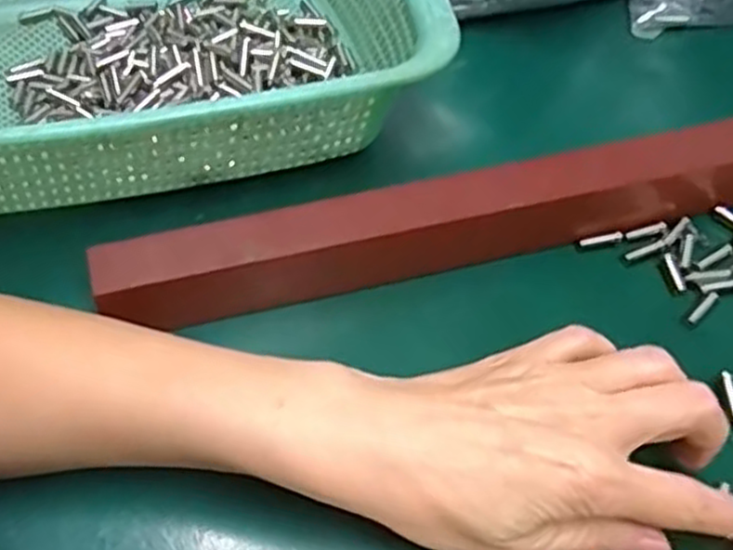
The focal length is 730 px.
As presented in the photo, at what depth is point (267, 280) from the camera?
0.312 meters

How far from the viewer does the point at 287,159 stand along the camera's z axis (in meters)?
0.369

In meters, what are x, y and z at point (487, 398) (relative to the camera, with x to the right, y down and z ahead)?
(0.038, 0.042, 0.263)

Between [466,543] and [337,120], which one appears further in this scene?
[337,120]

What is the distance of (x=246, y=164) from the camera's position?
1.181 feet

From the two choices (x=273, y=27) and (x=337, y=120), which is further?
(x=273, y=27)

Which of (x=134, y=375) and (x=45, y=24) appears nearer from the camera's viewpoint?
(x=134, y=375)

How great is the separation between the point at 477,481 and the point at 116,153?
20.5 cm

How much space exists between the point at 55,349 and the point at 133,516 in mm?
73

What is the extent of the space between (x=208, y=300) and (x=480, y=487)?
135 millimetres

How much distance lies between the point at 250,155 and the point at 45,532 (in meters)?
0.193

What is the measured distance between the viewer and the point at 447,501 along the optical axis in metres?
0.245

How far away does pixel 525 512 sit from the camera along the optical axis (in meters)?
0.247

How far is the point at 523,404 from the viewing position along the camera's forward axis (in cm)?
26.1

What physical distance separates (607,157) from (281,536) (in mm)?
221

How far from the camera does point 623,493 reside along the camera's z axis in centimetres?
25.1

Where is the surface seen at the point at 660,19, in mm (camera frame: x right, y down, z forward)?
(171, -154, 486)

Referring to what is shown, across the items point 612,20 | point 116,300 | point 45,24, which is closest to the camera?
point 116,300

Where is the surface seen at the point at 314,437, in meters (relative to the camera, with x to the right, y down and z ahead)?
(-0.019, 0.053, 0.241)

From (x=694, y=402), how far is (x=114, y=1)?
0.389m

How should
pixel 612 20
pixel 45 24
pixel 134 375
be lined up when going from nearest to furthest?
pixel 134 375 < pixel 45 24 < pixel 612 20

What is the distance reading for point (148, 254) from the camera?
29.4 centimetres

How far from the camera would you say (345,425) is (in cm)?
24.6
